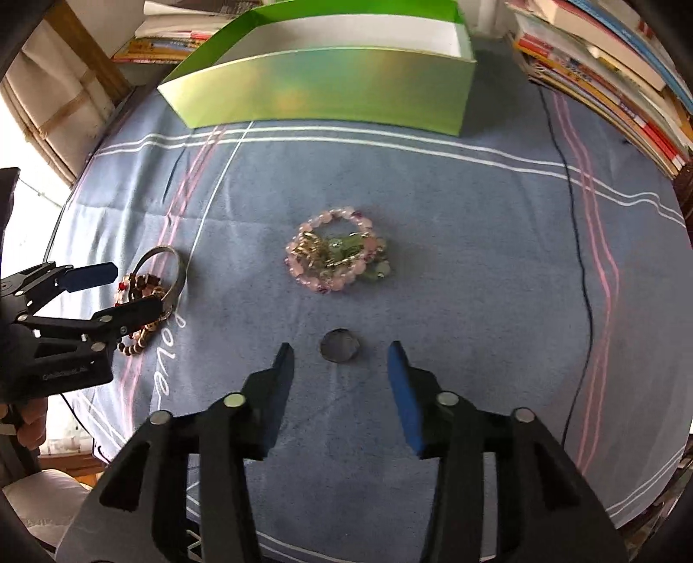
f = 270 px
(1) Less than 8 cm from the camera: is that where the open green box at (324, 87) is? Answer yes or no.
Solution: no
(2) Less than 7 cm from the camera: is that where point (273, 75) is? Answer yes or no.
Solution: no
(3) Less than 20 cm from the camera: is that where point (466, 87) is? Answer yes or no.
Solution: yes
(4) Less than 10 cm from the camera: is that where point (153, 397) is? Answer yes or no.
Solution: no
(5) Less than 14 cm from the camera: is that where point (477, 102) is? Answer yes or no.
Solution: no
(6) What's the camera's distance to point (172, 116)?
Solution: around 24.7 cm
